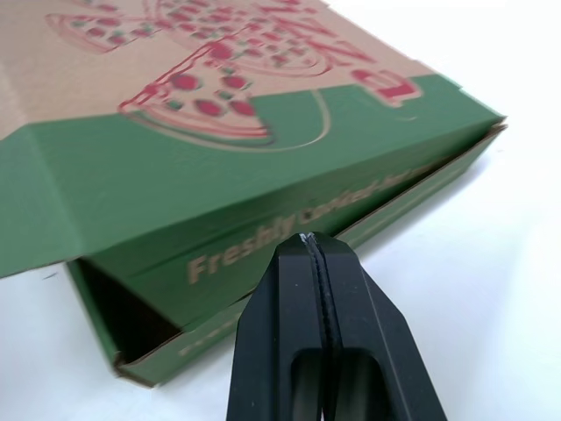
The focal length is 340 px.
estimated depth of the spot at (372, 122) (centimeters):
14
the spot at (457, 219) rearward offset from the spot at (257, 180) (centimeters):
11
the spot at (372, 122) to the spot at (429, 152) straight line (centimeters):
4
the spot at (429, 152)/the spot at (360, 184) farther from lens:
spot at (429, 152)
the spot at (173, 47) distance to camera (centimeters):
13
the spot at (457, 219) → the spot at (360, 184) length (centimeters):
11
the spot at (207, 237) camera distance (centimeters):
9
